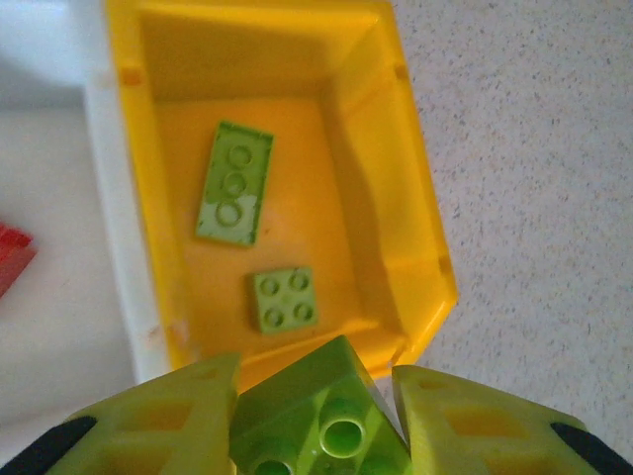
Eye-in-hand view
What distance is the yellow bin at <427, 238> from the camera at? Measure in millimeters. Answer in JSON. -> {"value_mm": 169}
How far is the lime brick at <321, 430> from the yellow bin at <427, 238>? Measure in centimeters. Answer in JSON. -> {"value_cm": 11.2}
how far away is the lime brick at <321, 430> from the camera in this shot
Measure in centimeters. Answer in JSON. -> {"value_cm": 7.5}
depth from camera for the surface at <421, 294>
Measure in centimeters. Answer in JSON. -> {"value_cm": 17.9}
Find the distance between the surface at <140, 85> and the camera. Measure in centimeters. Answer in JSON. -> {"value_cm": 13.2}
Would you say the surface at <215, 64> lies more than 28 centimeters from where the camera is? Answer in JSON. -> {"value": false}
